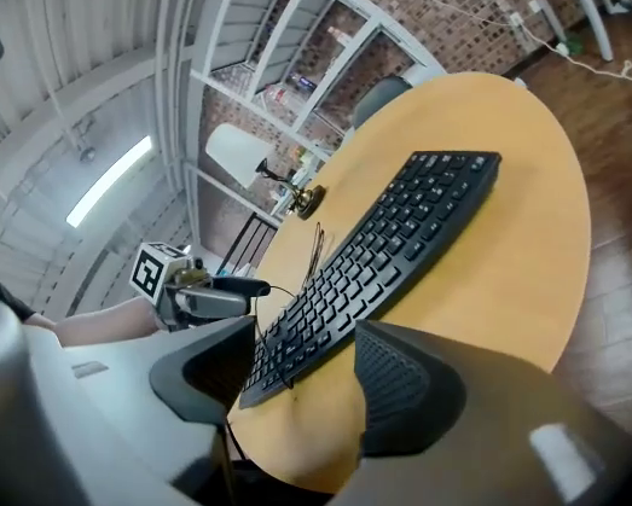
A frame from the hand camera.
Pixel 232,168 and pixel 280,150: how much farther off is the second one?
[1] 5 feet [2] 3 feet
1

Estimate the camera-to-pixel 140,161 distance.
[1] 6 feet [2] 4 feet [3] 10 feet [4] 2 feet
1

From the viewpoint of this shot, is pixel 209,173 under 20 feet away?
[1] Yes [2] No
1

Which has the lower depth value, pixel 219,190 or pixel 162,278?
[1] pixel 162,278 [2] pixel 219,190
1

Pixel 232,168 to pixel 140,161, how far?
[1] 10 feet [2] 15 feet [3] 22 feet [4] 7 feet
1

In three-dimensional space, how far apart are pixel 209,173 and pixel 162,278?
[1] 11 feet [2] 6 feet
1

